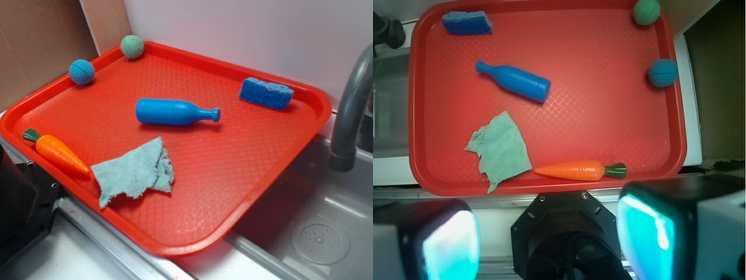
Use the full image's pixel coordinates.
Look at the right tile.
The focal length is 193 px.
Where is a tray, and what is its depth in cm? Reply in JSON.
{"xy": [606, 116], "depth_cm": 29.8}
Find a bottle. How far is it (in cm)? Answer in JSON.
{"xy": [515, 81], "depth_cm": 27.7}
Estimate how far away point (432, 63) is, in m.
0.300
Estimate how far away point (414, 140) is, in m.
0.278
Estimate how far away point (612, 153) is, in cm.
29.4
